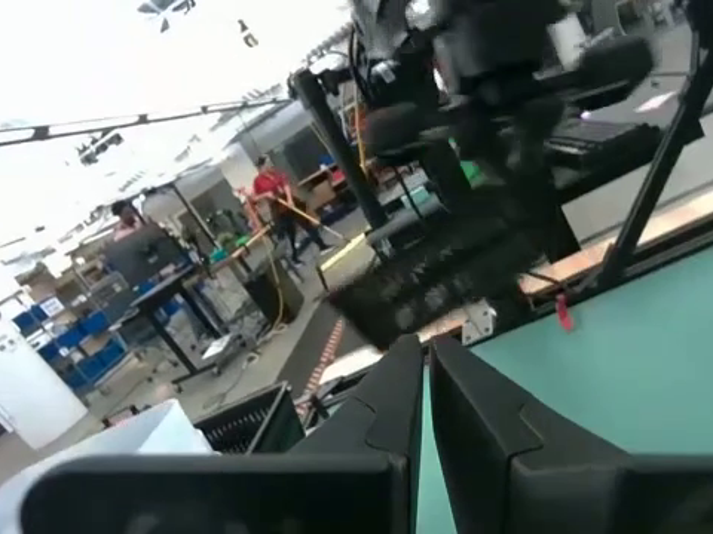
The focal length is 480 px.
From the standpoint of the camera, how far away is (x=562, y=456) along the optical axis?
0.055 m

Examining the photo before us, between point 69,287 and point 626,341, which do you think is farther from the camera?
point 69,287

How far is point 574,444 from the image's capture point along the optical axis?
0.058m

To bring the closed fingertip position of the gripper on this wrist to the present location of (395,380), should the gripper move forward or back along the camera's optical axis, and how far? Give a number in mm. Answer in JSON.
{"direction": "back", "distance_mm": 28}

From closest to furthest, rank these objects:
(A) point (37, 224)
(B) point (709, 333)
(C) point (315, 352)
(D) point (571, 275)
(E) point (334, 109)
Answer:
1. (B) point (709, 333)
2. (D) point (571, 275)
3. (E) point (334, 109)
4. (C) point (315, 352)
5. (A) point (37, 224)

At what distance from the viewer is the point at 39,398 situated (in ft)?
15.757

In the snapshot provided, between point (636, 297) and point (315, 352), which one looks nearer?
point (636, 297)

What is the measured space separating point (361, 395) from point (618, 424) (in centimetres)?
47.5

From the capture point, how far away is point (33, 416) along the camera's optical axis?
4760 mm

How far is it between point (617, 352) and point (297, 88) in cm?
87.0

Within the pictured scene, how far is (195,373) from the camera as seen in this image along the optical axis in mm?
4540

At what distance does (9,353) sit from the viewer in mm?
4727

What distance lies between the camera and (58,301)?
494.3 centimetres

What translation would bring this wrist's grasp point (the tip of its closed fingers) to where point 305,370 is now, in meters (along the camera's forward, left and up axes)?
(3.265, 0.370, -0.701)

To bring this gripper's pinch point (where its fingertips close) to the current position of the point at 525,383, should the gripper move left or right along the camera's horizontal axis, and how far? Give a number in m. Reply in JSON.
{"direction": "right", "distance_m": 0.194}

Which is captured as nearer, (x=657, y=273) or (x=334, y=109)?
(x=657, y=273)

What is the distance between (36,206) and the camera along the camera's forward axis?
4.873 m

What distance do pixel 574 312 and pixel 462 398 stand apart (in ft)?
2.151

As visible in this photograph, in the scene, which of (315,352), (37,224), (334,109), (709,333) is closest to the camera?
(709,333)

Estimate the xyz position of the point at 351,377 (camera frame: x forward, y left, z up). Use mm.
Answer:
(848, 8, -195)

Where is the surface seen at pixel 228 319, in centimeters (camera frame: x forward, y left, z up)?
(493.0, 129.3, -53.5)

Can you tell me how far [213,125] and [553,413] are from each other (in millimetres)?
5614

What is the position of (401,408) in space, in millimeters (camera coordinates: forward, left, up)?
(69, -7, -20)

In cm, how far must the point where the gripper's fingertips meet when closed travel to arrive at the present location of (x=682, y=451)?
40.8

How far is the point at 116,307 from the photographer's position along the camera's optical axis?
183.96 inches

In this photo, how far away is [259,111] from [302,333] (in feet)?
8.541

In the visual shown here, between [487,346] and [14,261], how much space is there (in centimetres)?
540.9
